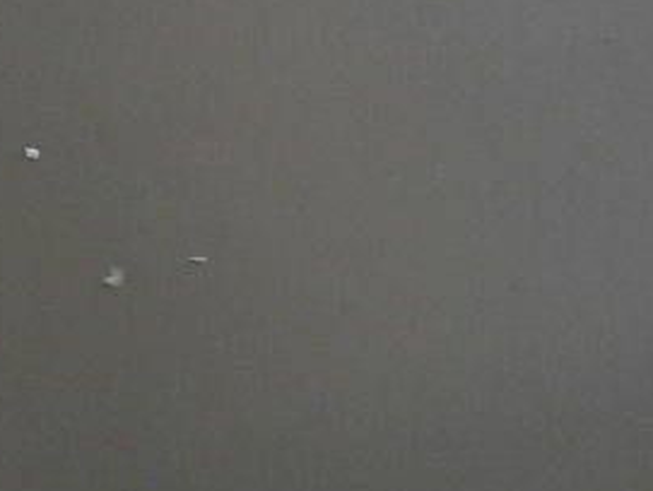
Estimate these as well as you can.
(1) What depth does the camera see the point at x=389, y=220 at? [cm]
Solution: approx. 37.0 centimetres
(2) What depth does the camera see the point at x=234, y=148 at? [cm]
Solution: approx. 36.6 centimetres
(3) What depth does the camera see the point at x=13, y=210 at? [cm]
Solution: approx. 35.3 centimetres
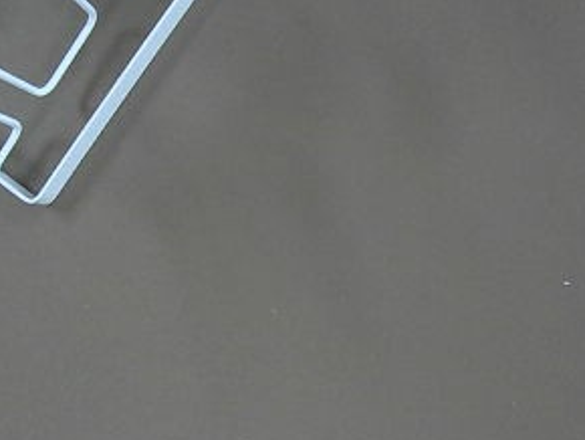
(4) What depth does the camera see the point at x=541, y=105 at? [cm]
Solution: approx. 38.9 centimetres
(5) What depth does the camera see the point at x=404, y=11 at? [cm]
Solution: approx. 40.1 centimetres
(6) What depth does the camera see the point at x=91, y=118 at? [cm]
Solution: approx. 42.5 centimetres
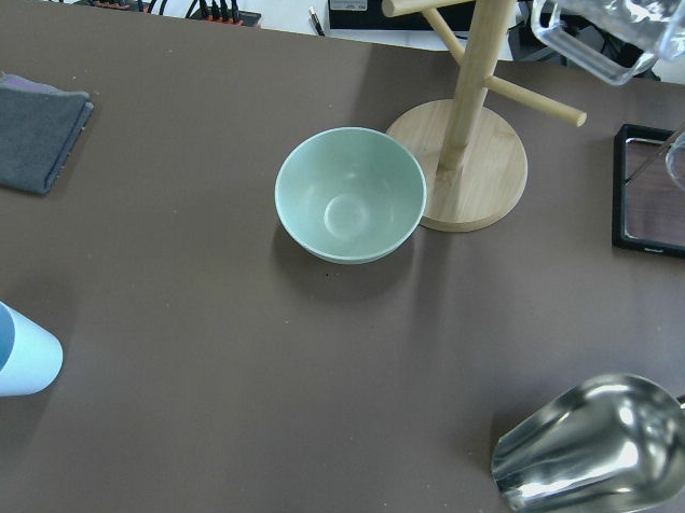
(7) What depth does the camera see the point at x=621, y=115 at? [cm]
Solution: approx. 52.6 centimetres
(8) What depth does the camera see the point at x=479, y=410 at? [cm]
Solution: approx. 42.3 centimetres
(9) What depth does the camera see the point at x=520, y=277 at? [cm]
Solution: approx. 46.5 centimetres
